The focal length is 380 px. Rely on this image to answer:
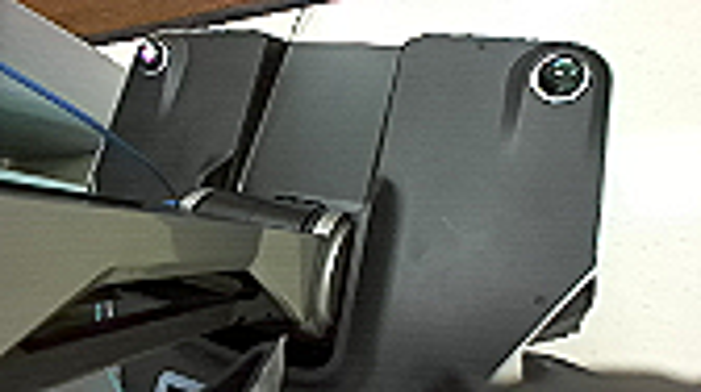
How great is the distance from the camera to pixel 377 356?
0.38 metres

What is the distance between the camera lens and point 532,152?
1.308 ft

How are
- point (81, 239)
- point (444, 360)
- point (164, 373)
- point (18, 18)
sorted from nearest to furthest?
point (81, 239)
point (444, 360)
point (164, 373)
point (18, 18)

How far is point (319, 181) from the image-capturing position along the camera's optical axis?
477mm

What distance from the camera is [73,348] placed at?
15.7cm

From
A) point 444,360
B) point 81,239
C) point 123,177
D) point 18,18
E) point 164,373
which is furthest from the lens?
point 18,18

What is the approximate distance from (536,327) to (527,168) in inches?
6.26

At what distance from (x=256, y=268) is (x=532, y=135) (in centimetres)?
31.6

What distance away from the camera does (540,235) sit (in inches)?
14.97

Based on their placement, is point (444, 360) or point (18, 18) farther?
point (18, 18)

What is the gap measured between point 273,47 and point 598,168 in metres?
0.43

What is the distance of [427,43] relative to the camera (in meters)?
0.45

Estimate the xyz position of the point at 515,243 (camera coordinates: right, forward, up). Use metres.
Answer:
(0.169, 0.384, -0.049)

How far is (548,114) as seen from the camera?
401 millimetres

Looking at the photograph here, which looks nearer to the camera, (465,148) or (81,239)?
(81,239)

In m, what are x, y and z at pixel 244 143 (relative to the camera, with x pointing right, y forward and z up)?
(-0.140, 0.500, 0.069)

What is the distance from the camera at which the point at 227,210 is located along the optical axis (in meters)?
0.36

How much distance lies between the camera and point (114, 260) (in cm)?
16.2

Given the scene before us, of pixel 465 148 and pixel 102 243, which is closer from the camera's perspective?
pixel 102 243

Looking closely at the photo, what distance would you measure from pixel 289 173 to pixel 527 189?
0.927 ft

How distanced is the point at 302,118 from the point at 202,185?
0.515 ft

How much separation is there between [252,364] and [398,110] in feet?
1.22

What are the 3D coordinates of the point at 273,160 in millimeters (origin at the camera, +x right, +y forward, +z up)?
(-102, 504, 47)
